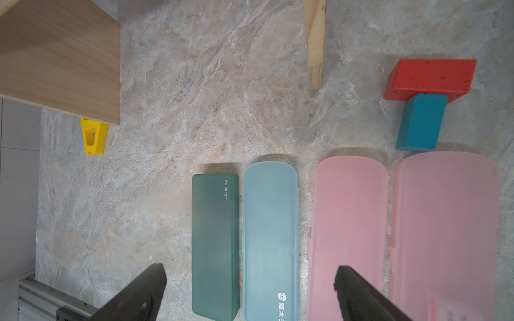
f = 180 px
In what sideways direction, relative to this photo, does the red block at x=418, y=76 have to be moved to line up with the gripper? left
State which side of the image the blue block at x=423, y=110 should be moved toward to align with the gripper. left
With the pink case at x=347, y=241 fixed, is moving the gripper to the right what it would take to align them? yes
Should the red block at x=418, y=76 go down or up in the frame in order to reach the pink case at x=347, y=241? down
